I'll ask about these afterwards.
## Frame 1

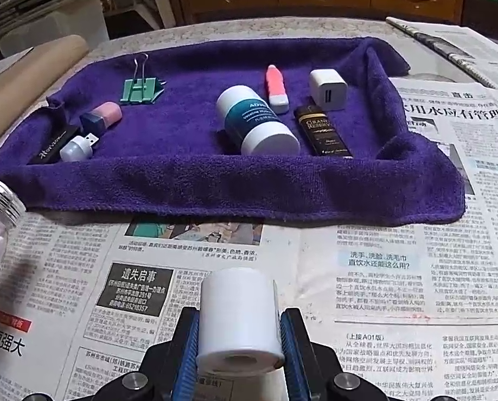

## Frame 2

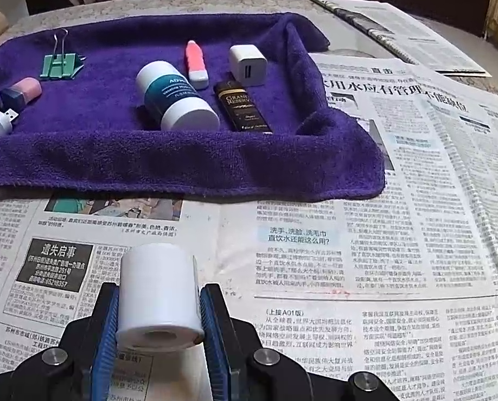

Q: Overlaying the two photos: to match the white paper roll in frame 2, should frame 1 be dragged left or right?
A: left
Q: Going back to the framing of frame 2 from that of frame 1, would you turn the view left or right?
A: right
